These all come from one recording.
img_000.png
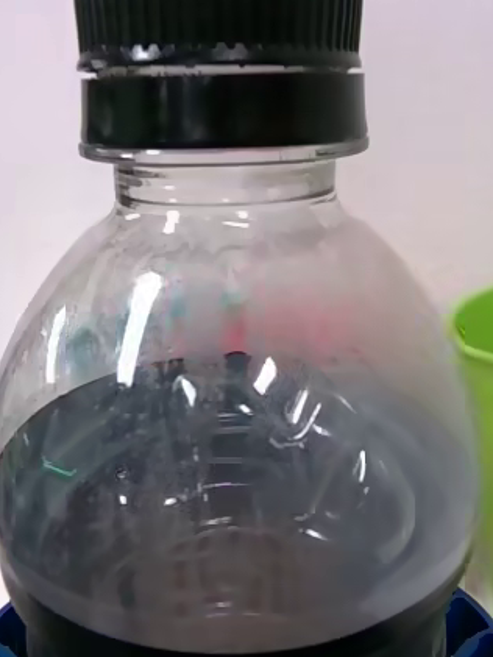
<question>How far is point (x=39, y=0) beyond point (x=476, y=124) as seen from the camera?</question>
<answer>194 mm.</answer>
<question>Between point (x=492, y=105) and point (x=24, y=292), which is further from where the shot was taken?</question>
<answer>Point (x=24, y=292).</answer>
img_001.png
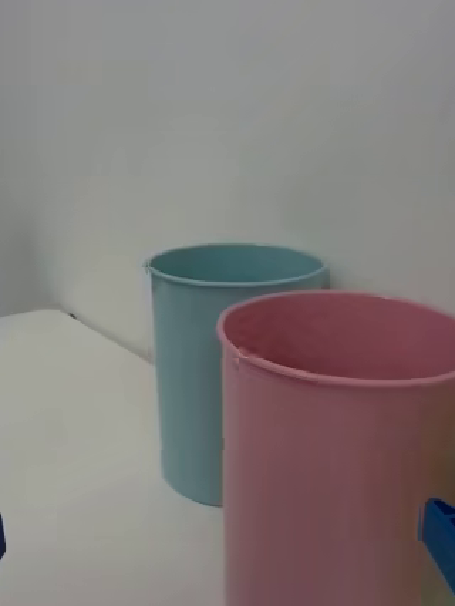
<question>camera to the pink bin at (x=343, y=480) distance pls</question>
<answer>297 mm.</answer>
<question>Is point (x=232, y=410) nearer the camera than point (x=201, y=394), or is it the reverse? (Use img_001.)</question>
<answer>Point (x=232, y=410).</answer>
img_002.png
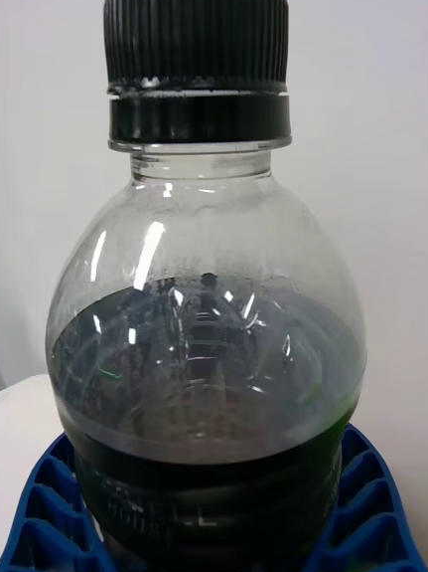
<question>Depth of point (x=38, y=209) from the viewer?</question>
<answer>686 mm.</answer>
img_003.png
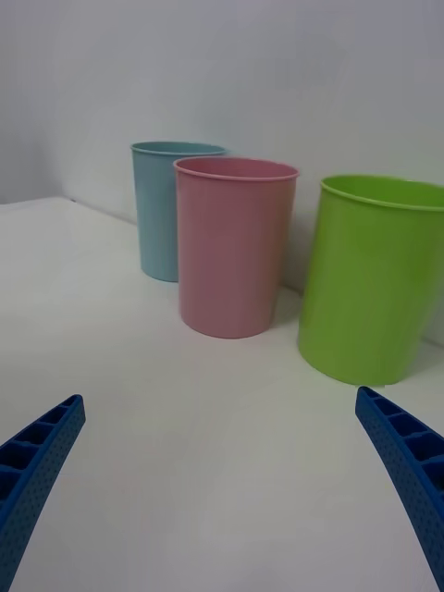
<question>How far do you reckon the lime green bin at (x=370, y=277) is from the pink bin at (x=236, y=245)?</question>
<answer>157 mm.</answer>
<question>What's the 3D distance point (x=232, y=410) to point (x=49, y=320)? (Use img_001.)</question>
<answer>775 mm.</answer>
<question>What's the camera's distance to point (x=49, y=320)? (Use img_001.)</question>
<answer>1030 mm.</answer>
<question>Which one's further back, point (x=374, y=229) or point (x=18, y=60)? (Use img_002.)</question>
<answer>Point (x=18, y=60).</answer>
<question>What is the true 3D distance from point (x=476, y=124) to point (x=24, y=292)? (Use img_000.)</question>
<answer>619 mm.</answer>
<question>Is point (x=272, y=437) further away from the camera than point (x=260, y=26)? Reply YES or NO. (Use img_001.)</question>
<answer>NO.</answer>
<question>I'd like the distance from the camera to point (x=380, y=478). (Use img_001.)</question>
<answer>296 mm.</answer>
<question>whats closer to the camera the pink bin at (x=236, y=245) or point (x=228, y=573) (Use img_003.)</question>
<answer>Point (x=228, y=573).</answer>
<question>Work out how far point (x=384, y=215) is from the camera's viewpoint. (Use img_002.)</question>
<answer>279 mm.</answer>
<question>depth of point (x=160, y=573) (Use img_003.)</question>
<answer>255 mm.</answer>
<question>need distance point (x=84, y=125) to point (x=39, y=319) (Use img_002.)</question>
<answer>523 mm.</answer>
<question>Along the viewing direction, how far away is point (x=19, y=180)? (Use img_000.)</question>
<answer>733 mm.</answer>
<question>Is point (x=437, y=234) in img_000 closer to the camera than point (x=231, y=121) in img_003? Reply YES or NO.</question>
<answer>YES.</answer>
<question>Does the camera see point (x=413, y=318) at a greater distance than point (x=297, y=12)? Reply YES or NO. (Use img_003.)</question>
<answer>NO.</answer>
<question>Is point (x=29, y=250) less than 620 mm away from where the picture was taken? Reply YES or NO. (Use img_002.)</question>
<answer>NO.</answer>
